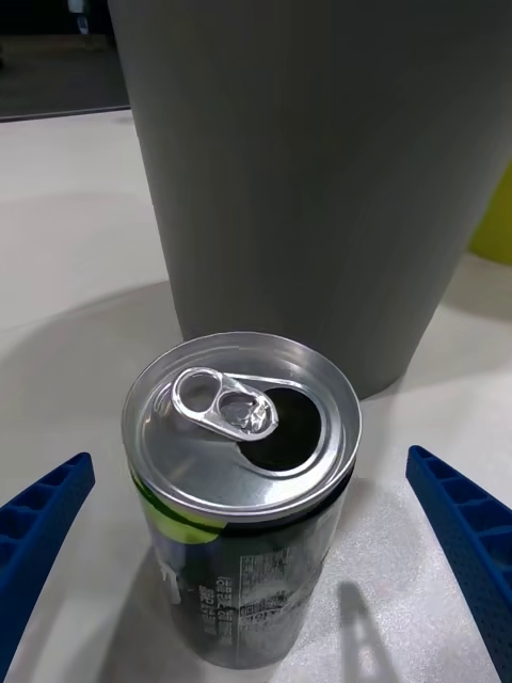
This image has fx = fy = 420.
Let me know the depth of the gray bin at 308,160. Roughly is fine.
14 centimetres.
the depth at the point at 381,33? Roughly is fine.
11 centimetres.
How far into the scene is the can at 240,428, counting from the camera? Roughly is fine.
9 centimetres.
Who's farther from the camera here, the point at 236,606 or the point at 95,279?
The point at 95,279.
